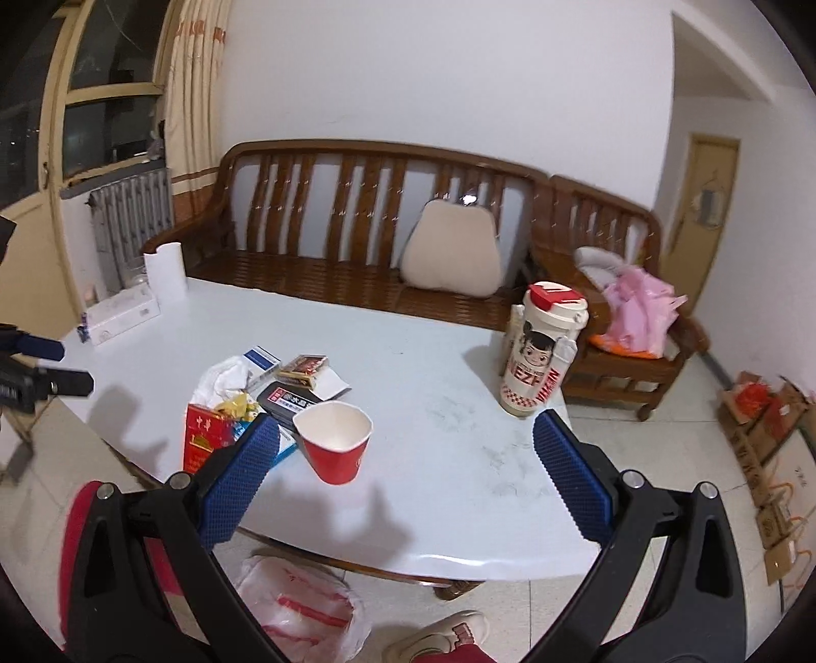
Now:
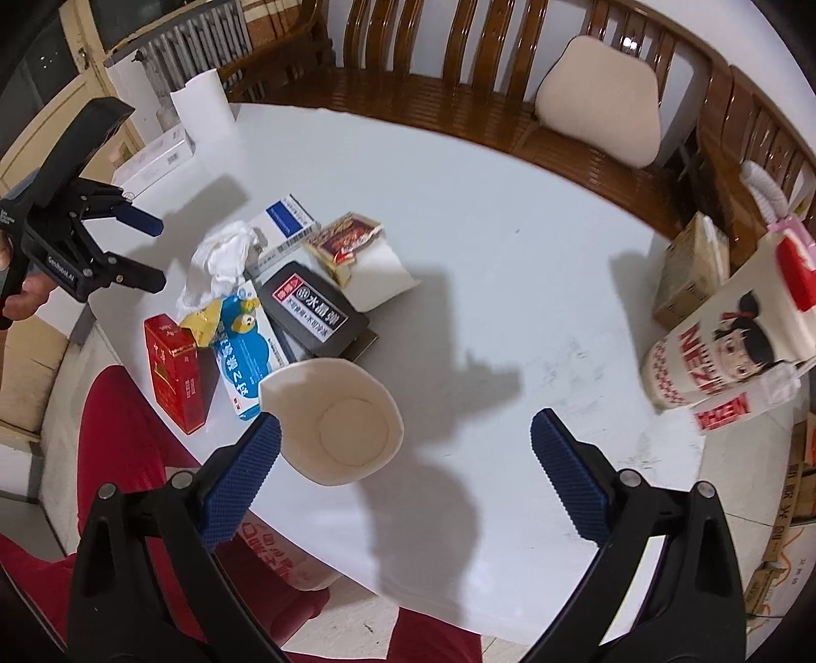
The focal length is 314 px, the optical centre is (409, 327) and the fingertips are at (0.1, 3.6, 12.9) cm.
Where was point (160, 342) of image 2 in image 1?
[207, 414]
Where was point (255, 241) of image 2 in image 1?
[249, 369]
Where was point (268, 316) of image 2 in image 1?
[267, 411]
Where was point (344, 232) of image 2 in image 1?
[305, 362]
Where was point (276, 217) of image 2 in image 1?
[253, 359]
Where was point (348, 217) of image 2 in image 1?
[301, 356]
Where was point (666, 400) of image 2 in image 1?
[521, 407]
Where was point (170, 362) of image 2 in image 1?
[215, 428]
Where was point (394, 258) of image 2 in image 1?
[334, 374]
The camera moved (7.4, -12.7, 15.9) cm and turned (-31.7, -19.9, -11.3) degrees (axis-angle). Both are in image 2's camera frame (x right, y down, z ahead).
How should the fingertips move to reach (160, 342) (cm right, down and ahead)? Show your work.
Same point in image 1: (207, 414)
Lens distortion: too large to triangulate
Depth by eye ~ 17.7 cm
Right of the camera ~ -18.2 cm
Down from the camera ~ 1.1 cm
Offset = (right, down, depth) - fingertips = (-18.2, 1.1, 17.7) - (0.1, 3.6, 12.9) = (-18.3, -2.5, 4.8) cm
Is that point where the fingertips would close? no
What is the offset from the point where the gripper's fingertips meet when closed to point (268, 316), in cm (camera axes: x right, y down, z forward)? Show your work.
Same point in image 1: (267, 411)
Lens distortion: too large to triangulate
Depth by eye ~ 25.2 cm
Right of the camera ~ -12.1 cm
Down from the camera ~ -1.0 cm
Offset = (right, down, depth) - fingertips = (-12.1, -1.0, 25.2) - (0.1, 3.6, 12.9) = (-12.2, -4.6, 12.3) cm
Is that point where the fingertips would close? no
